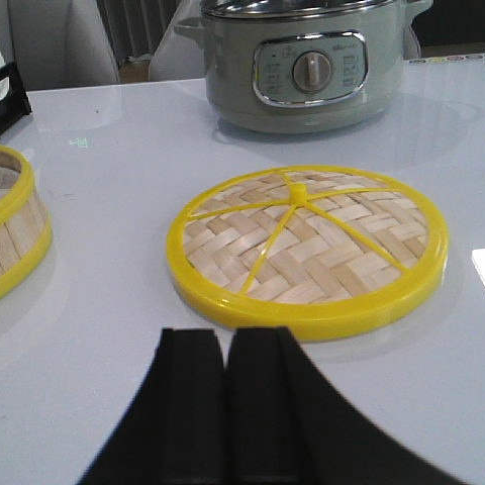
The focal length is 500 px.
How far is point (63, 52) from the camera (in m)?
0.972
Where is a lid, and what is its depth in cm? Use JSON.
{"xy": [325, 253], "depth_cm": 35.3}
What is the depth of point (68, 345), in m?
0.347
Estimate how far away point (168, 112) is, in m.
0.732
